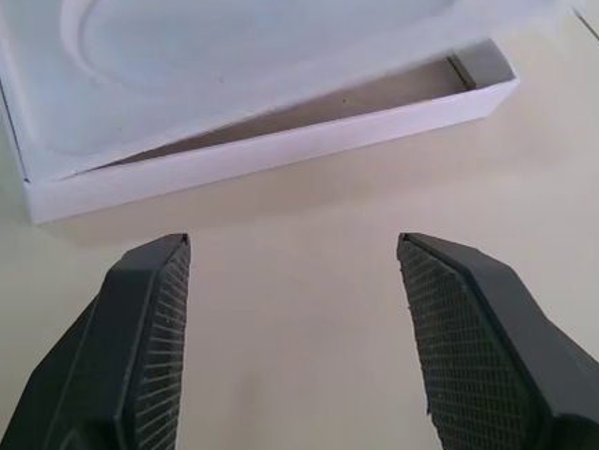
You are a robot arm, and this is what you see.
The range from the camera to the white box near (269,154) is 18.0 cm.
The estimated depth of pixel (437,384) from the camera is 8.4 cm.
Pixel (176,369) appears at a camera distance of 7.9 cm.
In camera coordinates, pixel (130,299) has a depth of 6.9 cm.
